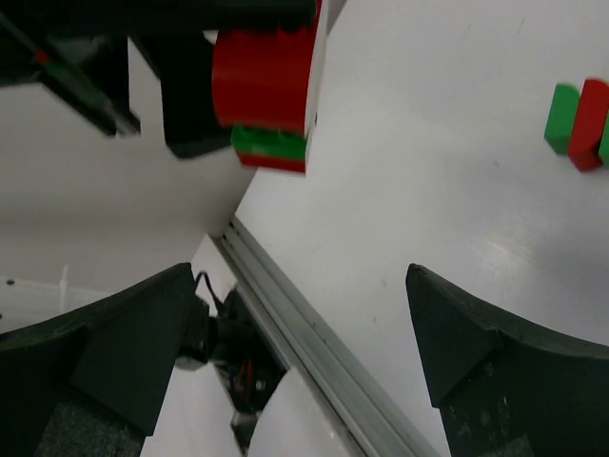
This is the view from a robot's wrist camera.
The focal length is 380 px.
**Question:** Which sideways direction should the gripper take to line up with the green brick at pixel column 563, row 109?
**Answer:** right

**Question:** gripper needs to line up with the red lego at pixel column 593, row 109. which way should it move sideways, left or right?
**Answer:** right

